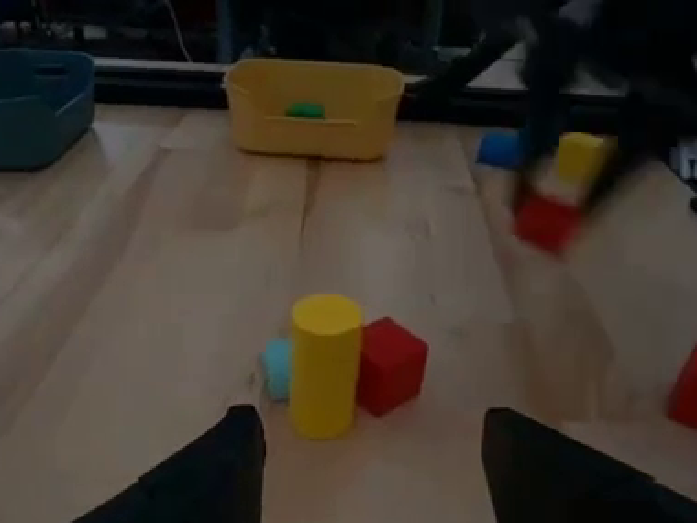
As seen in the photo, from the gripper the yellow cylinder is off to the left.
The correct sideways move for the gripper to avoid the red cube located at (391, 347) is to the left.
